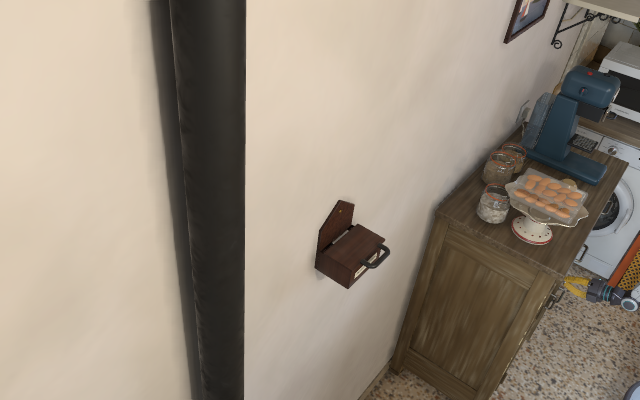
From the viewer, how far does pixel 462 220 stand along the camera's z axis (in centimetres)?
181.1

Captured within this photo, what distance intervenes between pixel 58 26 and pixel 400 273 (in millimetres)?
1567

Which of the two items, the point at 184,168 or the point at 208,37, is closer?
the point at 208,37

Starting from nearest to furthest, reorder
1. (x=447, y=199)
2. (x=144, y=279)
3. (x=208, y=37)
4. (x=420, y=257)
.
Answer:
1. (x=208, y=37)
2. (x=144, y=279)
3. (x=447, y=199)
4. (x=420, y=257)

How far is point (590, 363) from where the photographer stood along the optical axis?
2.629m

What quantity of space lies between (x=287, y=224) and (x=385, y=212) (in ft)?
1.638

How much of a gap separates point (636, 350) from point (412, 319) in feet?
4.456

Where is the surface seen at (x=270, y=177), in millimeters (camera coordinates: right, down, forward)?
(-84, -38, 906)

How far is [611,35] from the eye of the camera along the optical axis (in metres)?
3.129

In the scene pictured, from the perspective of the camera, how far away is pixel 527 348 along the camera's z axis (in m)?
2.664

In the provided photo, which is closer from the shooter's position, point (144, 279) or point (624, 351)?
point (144, 279)

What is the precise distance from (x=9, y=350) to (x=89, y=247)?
14.5 cm

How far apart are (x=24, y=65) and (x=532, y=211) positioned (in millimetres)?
1607

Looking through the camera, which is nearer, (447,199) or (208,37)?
(208,37)

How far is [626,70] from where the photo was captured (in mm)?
2577

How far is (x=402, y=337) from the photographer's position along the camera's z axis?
90.89 inches

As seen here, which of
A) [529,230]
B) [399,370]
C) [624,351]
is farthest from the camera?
[624,351]

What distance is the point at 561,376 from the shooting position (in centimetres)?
255.5

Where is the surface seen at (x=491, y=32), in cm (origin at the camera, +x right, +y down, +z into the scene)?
(48.3, -47.2, 150.0)

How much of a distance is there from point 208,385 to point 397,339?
5.123 feet

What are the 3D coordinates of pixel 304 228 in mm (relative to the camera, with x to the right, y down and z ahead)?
(-32, 59, 1103)

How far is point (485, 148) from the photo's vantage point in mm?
2084

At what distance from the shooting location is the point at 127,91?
1.924ft
